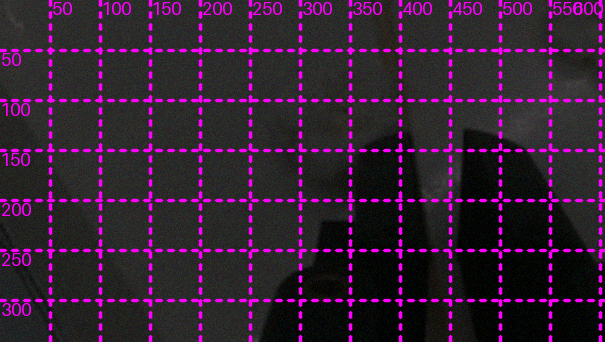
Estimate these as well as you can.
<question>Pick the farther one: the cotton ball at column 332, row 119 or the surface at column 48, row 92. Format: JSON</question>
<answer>{"answer": "surface at column 48, row 92"}</answer>
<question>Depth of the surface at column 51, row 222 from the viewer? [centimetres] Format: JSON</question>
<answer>{"answer_cm": 11.8}</answer>
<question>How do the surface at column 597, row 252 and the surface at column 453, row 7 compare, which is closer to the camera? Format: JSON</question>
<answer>{"answer": "surface at column 597, row 252"}</answer>
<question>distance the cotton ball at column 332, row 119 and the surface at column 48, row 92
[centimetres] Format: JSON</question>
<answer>{"answer_cm": 6.2}</answer>
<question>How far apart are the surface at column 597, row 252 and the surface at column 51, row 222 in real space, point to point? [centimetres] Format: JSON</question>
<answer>{"answer_cm": 9.6}</answer>
